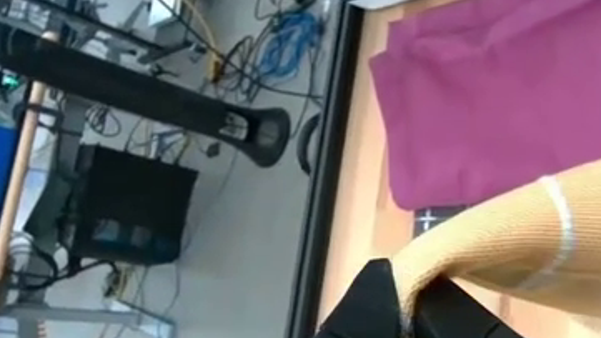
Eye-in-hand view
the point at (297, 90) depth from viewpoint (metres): 2.11
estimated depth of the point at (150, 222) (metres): 2.53
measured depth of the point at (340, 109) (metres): 0.51
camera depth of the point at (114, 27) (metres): 3.03
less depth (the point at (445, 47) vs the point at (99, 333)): point at (445, 47)
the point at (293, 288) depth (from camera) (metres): 0.49
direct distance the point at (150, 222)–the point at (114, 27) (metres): 1.17
